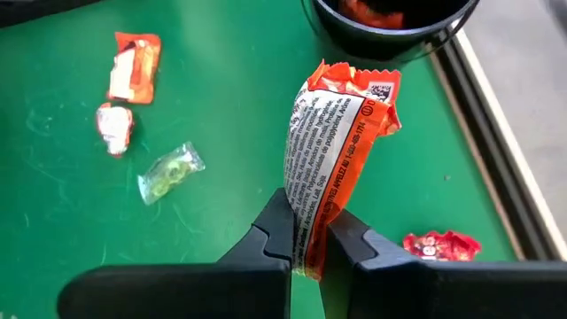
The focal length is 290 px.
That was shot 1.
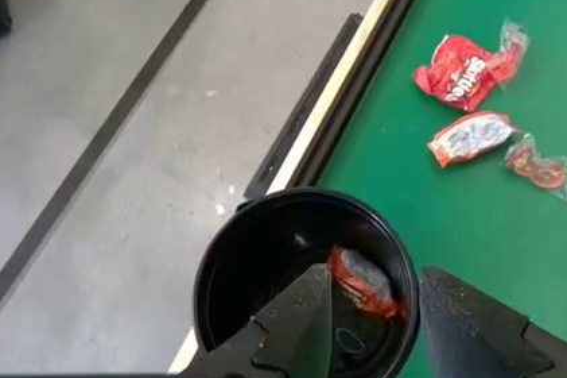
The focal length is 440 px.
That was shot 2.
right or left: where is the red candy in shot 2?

right

